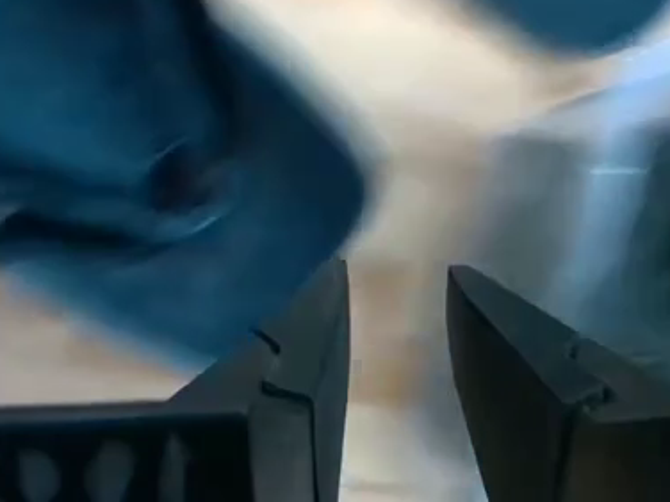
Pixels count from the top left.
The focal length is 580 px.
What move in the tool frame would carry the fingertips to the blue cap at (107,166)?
Left: 129mm, down: 30mm and forward: 168mm
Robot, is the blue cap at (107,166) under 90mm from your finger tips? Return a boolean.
False
